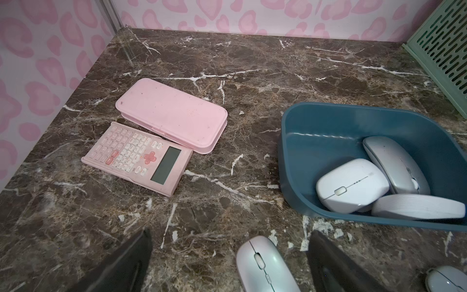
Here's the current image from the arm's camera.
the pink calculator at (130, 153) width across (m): 0.080
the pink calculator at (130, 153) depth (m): 0.266
